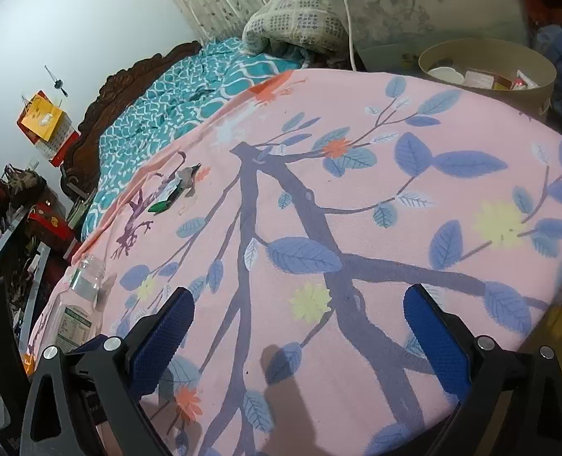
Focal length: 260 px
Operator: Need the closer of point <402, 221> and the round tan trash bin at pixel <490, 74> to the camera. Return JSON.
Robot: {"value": "point <402, 221>"}
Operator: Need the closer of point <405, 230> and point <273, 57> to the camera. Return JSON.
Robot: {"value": "point <405, 230>"}
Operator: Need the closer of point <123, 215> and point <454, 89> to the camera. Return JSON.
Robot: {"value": "point <454, 89>"}
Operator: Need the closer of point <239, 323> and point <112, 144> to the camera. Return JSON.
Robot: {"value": "point <239, 323>"}
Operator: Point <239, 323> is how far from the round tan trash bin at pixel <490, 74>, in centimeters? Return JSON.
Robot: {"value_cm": 37.2}
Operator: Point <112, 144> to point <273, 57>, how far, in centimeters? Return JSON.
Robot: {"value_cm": 157.5}
